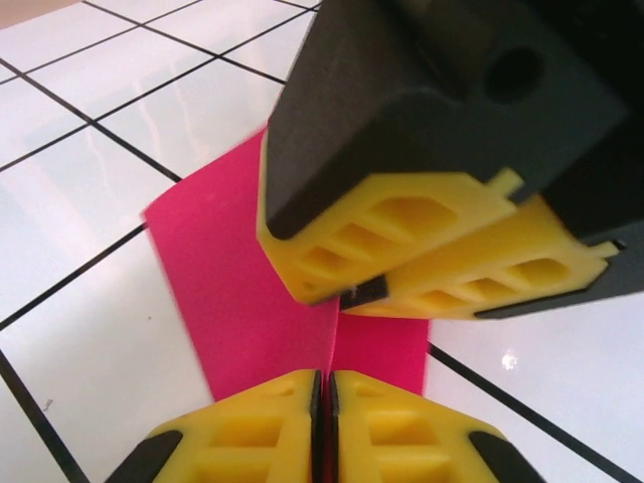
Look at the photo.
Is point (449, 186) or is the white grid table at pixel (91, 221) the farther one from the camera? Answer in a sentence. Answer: The white grid table at pixel (91, 221), it's more distant.
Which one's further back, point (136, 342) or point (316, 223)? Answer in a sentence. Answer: Point (136, 342), it's more distant.
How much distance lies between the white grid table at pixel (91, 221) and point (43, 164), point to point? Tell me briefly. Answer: Roughly 6.2 centimetres.
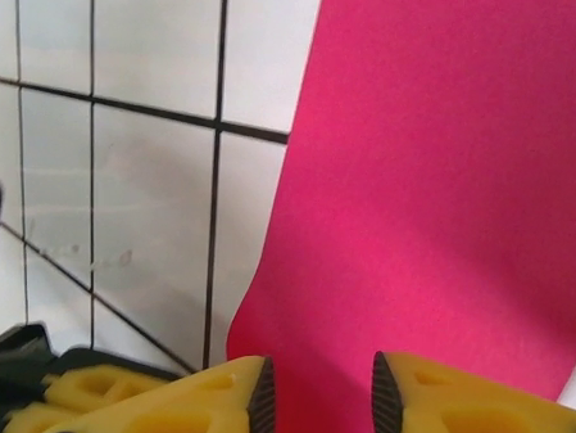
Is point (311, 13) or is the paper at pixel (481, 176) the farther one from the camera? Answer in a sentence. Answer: Point (311, 13), it's more distant.
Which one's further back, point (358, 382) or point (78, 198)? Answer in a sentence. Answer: Point (78, 198), it's more distant.
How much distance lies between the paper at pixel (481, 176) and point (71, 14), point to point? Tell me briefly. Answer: Roughly 22.4 centimetres.
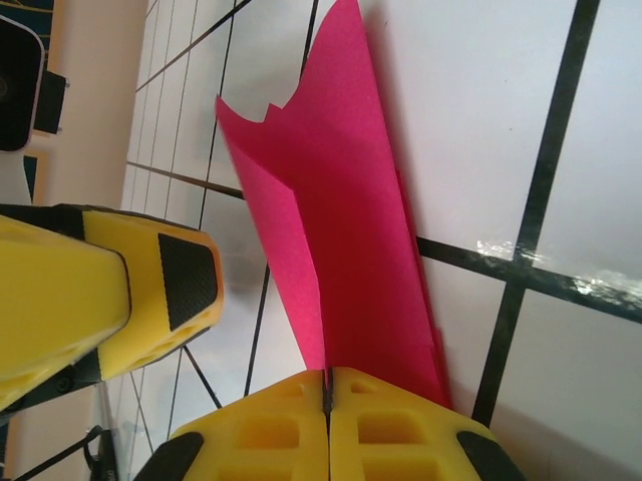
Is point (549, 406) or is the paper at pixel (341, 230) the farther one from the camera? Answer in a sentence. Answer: The paper at pixel (341, 230), it's more distant.
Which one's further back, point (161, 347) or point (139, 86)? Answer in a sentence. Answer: Point (139, 86), it's more distant.
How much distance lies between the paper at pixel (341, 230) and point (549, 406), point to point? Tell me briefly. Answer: Roughly 6.2 centimetres.
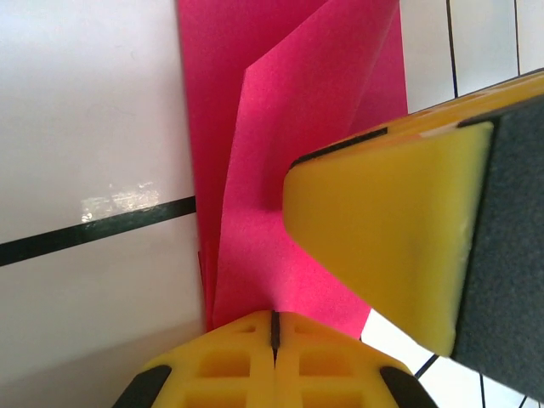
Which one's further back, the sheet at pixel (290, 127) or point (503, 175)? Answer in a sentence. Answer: The sheet at pixel (290, 127), it's more distant.
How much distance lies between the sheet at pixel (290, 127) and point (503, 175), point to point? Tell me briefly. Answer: Roughly 5.6 centimetres.
